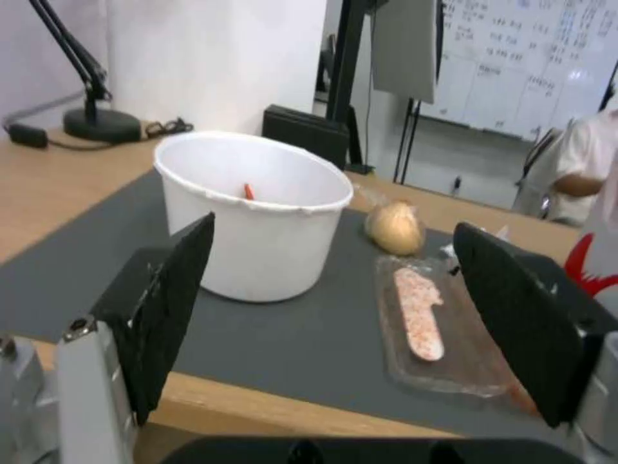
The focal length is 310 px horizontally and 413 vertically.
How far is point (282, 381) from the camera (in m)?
0.27
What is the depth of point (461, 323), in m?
0.37
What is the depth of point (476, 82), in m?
2.78
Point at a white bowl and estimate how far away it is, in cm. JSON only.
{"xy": [271, 245], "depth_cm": 30.7}
